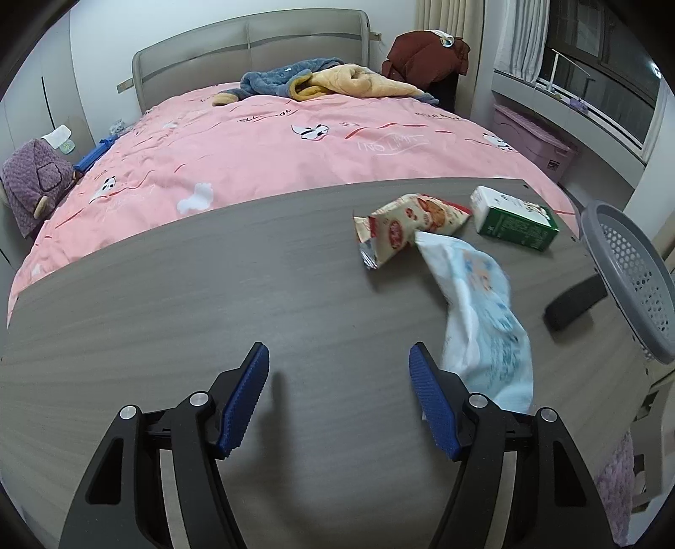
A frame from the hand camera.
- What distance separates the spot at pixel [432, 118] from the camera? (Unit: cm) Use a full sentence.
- From the viewpoint of this photo, the spot at pixel [432, 118] is 65.2 cm away.
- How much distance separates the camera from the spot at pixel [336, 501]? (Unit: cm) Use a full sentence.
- The estimated depth of the spot at pixel [336, 501] from the camera is 9.2 cm.
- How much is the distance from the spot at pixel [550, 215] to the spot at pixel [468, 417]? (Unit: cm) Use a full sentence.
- The spot at pixel [550, 215] and the spot at pixel [468, 417] are 22.1 cm apart.
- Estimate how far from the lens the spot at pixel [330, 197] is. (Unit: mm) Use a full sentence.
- Relative to the camera, the spot at pixel [330, 197] sits at a depth of 220 mm.
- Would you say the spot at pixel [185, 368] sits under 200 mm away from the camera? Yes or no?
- yes
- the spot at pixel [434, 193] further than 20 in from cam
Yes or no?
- no
